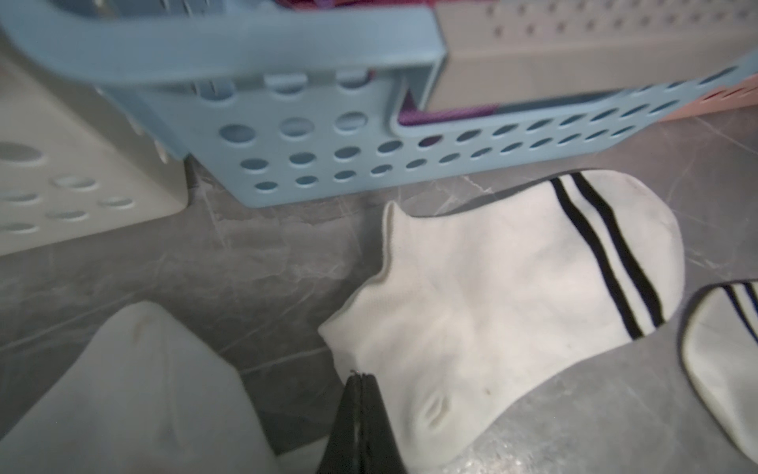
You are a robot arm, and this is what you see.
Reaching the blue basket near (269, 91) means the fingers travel 0.8 in to the left, 3.5 in up and 0.1 in forward.
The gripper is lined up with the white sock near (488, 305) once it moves 2.1 in to the right and 0.5 in up.
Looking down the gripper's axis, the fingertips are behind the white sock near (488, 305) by 1.1 in.
